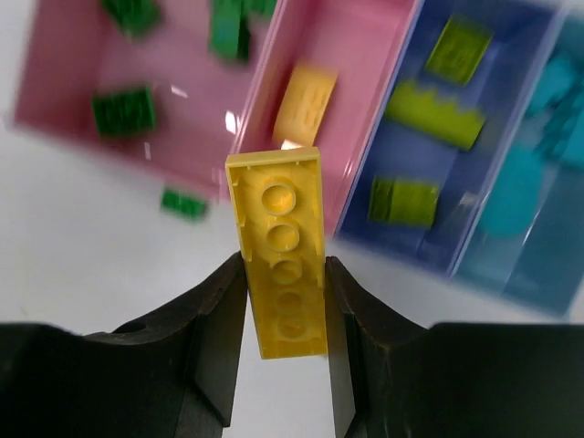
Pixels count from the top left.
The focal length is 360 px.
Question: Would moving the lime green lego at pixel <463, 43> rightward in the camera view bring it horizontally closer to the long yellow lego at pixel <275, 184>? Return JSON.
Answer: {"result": "no"}

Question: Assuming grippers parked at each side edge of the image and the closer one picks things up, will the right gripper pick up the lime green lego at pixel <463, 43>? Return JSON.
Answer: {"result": "yes"}

